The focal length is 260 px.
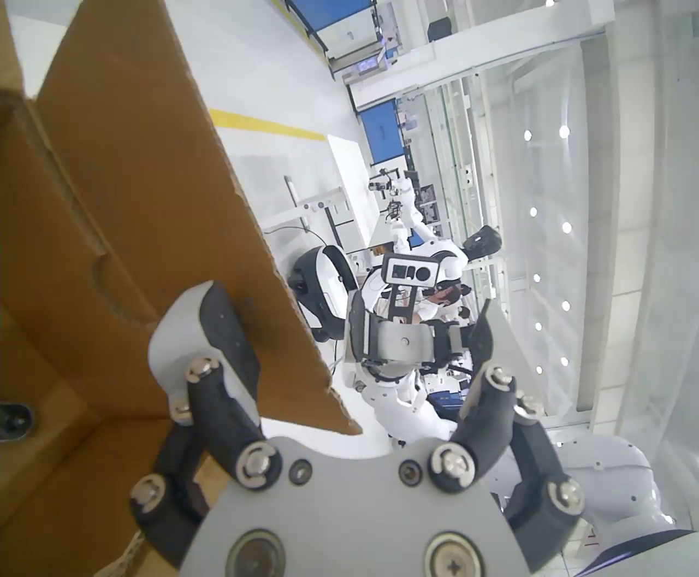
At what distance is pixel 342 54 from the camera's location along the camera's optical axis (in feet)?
15.132

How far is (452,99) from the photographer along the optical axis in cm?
598.2

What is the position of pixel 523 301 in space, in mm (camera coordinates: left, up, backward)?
(-4733, -389, -7361)

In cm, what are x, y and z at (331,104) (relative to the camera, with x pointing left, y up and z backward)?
(43.7, 302.0, -420.7)

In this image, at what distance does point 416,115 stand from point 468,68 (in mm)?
1896

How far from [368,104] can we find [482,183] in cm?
338.7

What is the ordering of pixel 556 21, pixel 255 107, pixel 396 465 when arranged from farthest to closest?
pixel 556 21, pixel 255 107, pixel 396 465

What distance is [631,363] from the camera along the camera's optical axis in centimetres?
558.4

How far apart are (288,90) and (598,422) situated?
991.0 centimetres

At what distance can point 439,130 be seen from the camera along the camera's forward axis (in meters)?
6.365

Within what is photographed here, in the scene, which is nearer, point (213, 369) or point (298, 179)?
point (213, 369)

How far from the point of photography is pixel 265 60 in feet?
7.442

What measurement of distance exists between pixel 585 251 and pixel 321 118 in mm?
5961

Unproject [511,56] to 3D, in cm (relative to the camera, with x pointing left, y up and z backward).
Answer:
(-267.9, 404.1, -421.4)

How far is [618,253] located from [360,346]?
708.5cm

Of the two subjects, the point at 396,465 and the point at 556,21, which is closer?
the point at 396,465

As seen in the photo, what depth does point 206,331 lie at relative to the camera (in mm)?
84

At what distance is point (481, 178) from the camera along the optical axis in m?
6.525

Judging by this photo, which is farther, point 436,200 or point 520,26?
point 436,200

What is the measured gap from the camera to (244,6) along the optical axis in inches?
80.71

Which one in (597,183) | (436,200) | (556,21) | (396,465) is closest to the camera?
(396,465)

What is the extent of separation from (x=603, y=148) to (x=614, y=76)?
125.3 centimetres

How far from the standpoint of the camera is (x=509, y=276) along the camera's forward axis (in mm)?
7279
